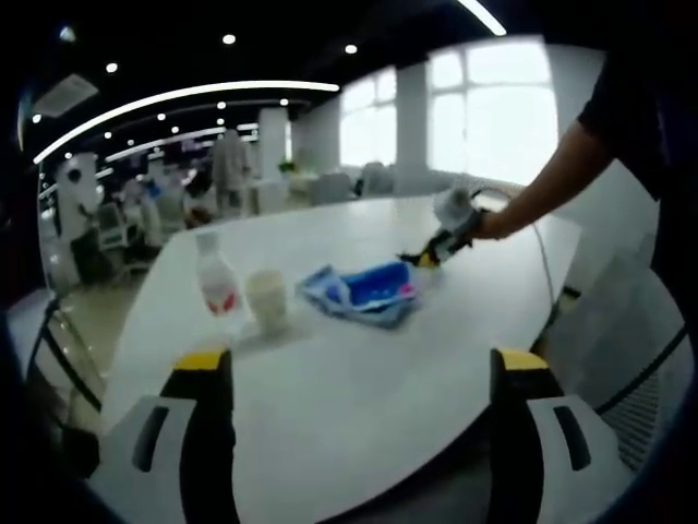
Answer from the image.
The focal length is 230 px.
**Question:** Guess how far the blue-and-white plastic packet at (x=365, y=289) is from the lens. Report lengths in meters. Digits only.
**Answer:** 0.410

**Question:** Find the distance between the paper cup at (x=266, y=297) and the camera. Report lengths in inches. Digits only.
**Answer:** 11.9

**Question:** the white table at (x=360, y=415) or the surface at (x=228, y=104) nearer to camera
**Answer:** white table at (x=360, y=415)

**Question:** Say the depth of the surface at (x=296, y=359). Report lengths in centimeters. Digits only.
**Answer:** 29.0

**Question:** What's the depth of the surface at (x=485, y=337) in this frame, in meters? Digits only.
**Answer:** 0.317

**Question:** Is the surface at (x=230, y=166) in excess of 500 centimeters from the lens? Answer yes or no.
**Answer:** no

